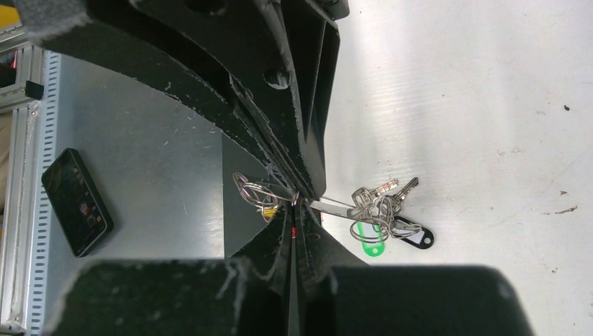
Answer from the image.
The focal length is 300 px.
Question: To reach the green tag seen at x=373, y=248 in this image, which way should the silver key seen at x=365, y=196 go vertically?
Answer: down

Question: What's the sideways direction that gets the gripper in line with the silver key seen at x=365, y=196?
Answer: right

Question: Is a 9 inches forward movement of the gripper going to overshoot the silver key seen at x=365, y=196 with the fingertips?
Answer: yep

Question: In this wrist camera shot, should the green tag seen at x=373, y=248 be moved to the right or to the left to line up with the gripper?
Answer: left

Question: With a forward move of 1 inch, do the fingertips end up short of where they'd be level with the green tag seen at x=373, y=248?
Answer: yep

